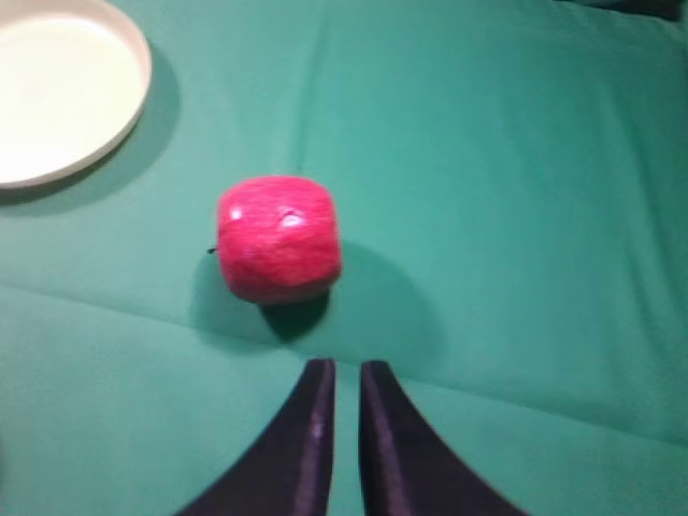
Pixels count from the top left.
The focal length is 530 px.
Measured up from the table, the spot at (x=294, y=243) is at 7.3cm.
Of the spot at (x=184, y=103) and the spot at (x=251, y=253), the spot at (x=184, y=103) is lower.
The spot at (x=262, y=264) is 6.9cm above the table.
